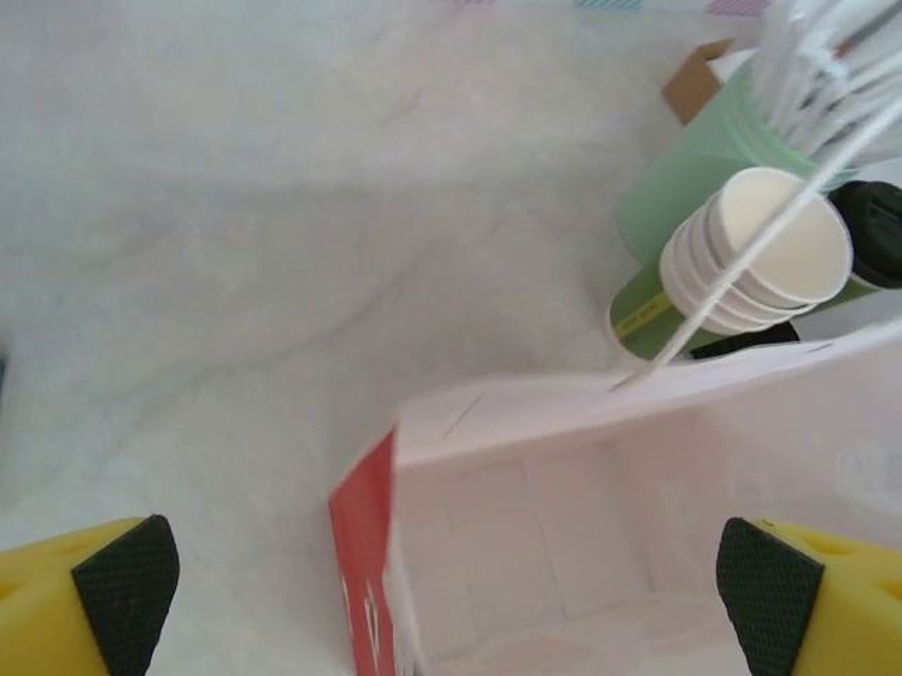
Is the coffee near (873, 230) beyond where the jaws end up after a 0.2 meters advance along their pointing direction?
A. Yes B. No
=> A.
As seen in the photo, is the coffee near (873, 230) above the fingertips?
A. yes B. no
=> A.
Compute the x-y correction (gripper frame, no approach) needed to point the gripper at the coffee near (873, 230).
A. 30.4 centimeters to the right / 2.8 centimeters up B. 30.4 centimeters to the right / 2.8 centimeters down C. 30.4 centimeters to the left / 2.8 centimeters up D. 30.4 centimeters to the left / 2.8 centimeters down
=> B.
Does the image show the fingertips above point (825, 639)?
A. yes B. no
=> A.
